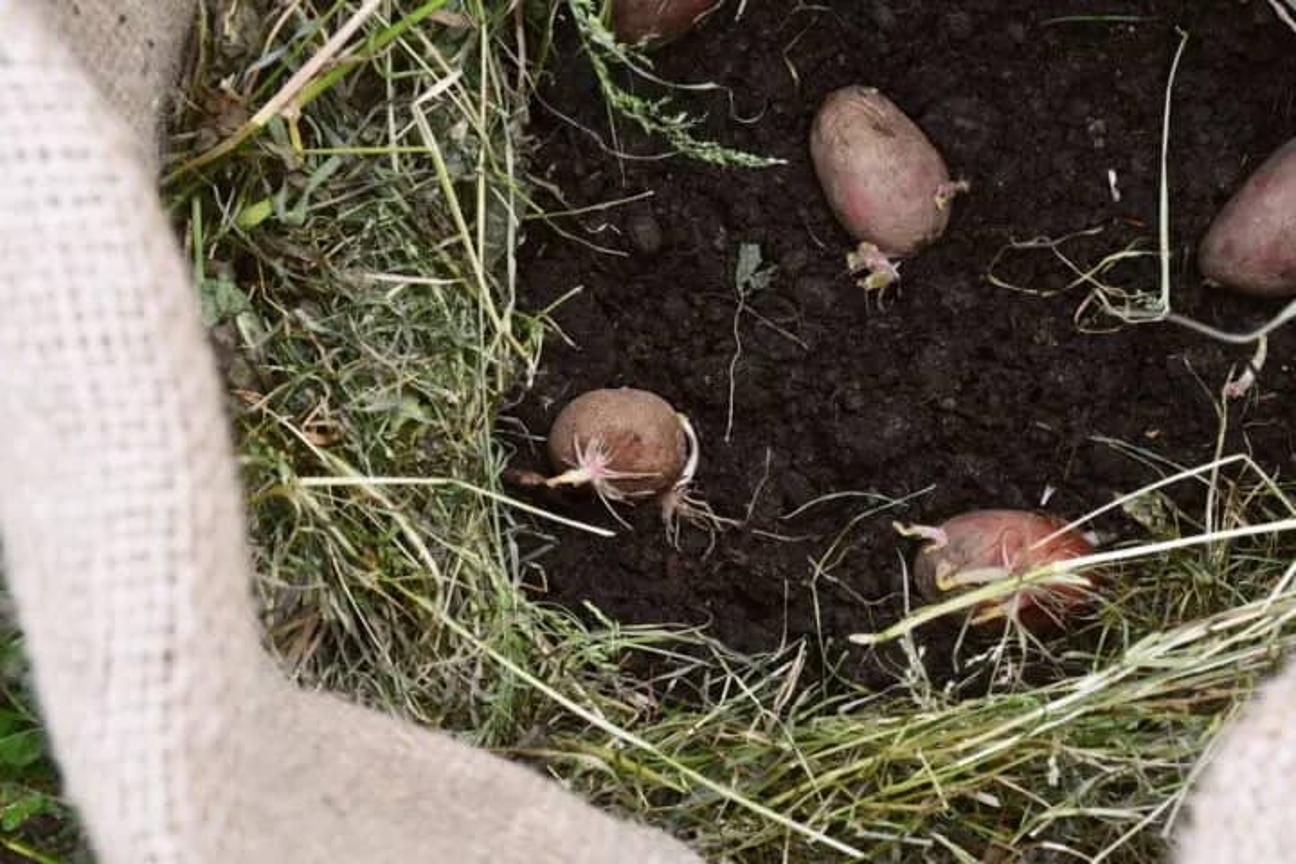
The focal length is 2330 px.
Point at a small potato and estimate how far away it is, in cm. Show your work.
Pixel: (1003, 560)
Opposite edges: (920, 549), (1091, 591)
Size in pixels = sqrt((1091 - 920)^2 + (591 - 549)^2) = 176 px
True size: about 6.3 cm
Depth = focal length * true size / size in pixels = 2330 * 6.3 / 176 = 83.4 cm
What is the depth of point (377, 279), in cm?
83.6
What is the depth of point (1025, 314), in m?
0.875
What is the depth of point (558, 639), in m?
0.850
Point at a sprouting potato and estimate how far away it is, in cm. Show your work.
Pixel: (629, 456)
Opposite edges: (553, 423), (733, 521)
Size in pixels = sqrt((733 - 553)^2 + (521 - 423)^2) = 205 px
True size: about 7.4 cm
Depth = focal length * true size / size in pixels = 2330 * 7.4 / 205 = 84.1 cm
